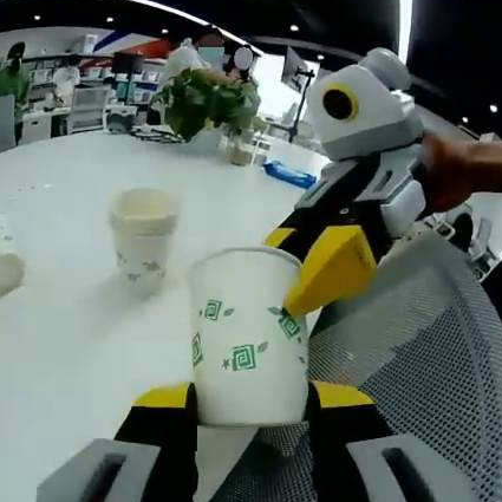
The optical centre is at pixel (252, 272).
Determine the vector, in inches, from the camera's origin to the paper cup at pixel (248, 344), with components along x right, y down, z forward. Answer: -0.1, 1.3, 4.1
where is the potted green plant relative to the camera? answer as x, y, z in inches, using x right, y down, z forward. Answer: -6.2, -19.4, 24.2
